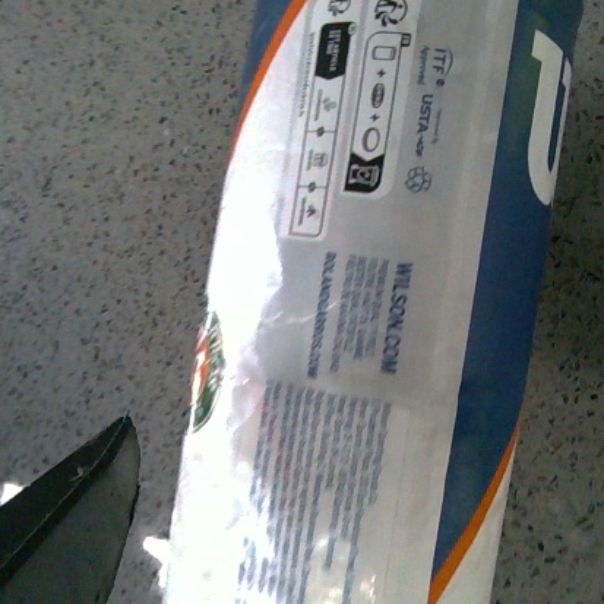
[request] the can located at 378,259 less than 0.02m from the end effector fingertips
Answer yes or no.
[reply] no
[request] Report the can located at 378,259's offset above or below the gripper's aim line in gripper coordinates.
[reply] 0.027m up
